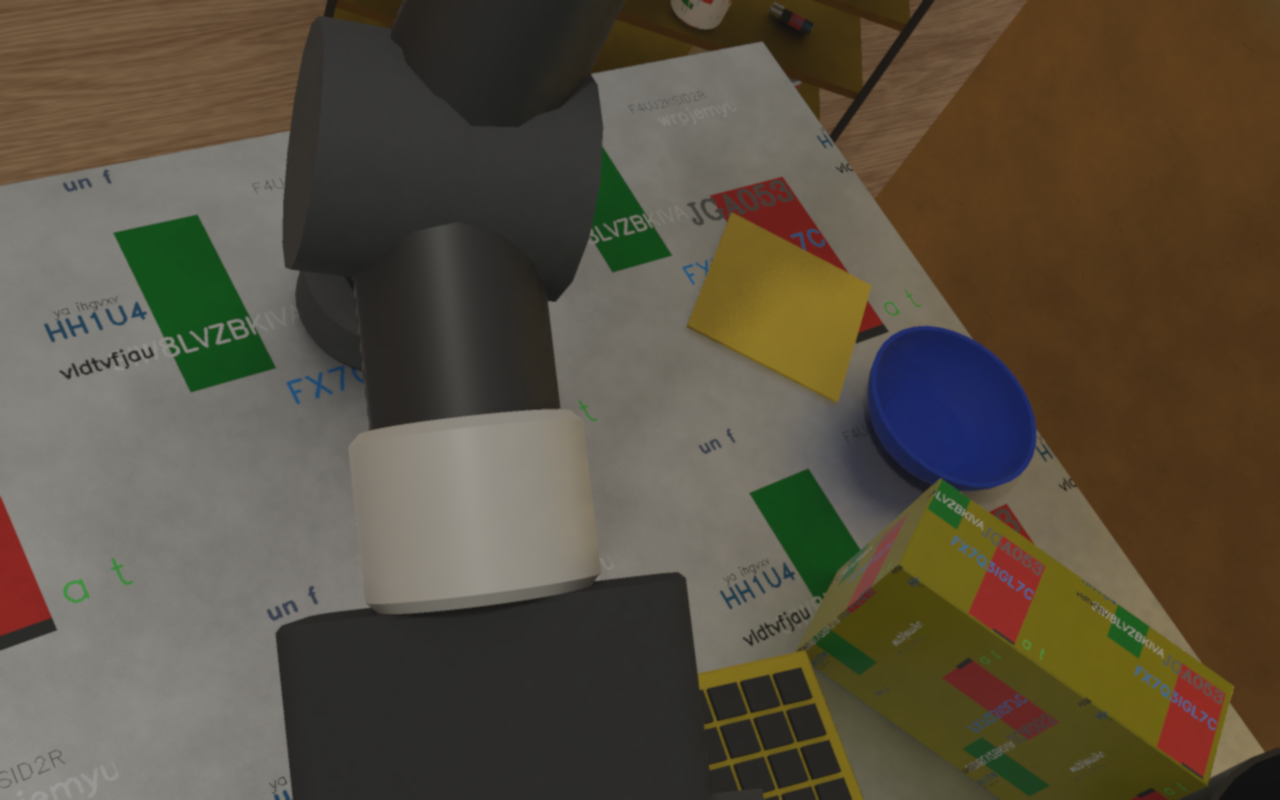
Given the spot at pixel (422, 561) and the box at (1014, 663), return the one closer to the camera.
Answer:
Of the spot at pixel (422, 561) and the box at (1014, 663), nearest the camera position is the spot at pixel (422, 561).
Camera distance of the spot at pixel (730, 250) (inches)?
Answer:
The z-distance from the camera to the spot at pixel (730, 250) is 33.9in.
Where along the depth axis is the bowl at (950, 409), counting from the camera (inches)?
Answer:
The range from the camera to the bowl at (950, 409) is 33.6in.
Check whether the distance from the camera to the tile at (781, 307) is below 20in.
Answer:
No.
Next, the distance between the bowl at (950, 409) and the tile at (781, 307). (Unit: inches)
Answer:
The distance from the bowl at (950, 409) to the tile at (781, 307) is 4.7in.
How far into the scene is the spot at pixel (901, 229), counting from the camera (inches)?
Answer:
In this image, the depth of the spot at pixel (901, 229) is roughly 53.7in.
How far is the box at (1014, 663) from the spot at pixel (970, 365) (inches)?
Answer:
From the box at (1014, 663) to the spot at pixel (970, 365) it is 9.7in.
